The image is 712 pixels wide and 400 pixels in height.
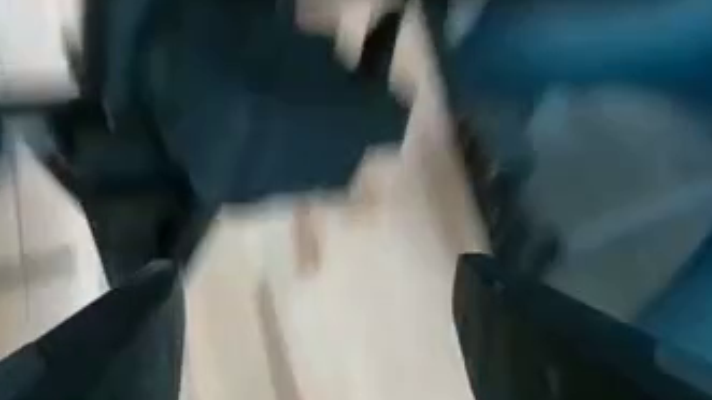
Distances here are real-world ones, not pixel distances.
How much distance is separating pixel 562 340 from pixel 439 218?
14.17 inches

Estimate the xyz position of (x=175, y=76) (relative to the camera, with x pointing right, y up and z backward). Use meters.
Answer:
(-0.046, 0.031, -0.172)

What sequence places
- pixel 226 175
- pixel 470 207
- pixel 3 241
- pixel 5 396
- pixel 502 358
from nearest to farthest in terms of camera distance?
pixel 5 396 < pixel 502 358 < pixel 226 175 < pixel 3 241 < pixel 470 207

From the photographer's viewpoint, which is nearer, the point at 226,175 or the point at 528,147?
the point at 226,175

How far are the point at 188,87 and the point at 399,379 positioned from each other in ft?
0.94

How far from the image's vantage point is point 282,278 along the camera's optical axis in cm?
41.6

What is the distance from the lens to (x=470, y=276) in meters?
0.10

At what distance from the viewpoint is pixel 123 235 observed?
220mm

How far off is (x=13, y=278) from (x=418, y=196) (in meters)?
0.25

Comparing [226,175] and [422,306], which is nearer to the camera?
[226,175]

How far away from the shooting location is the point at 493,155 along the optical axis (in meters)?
0.40

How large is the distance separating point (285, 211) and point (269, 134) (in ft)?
0.87

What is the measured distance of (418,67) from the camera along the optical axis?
0.46m

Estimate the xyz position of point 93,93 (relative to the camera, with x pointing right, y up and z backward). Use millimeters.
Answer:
(-76, 31, -191)

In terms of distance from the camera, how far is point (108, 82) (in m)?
0.19

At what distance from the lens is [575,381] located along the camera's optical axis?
7.8 cm

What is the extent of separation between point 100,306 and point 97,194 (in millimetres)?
125

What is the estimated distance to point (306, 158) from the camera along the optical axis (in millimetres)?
171

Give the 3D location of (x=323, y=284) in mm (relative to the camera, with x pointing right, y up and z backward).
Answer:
(-21, -50, -419)

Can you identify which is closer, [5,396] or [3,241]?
[5,396]

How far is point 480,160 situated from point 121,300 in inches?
13.65

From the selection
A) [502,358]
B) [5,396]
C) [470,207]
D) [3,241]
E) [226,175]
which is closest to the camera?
[5,396]

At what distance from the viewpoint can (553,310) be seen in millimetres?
88
